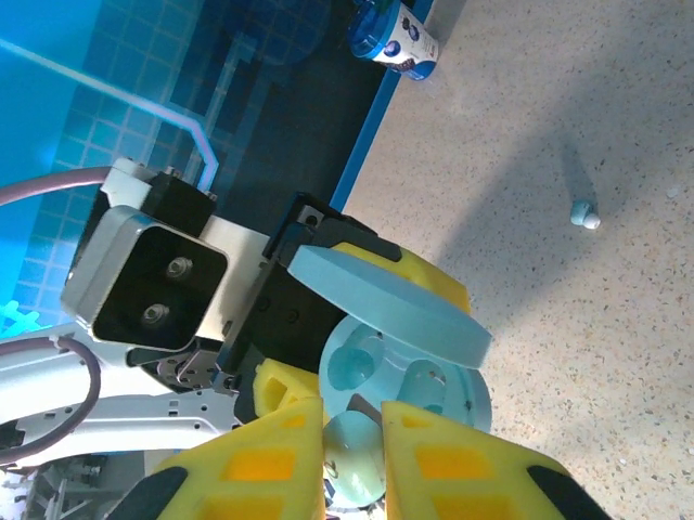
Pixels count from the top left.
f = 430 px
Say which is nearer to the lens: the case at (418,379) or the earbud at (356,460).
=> Going with the earbud.
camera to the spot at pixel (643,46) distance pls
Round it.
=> 35 cm, roughly.
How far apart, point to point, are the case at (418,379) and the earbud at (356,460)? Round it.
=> 3 cm or so.
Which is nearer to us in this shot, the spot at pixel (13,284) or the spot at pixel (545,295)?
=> Should be the spot at pixel (545,295).
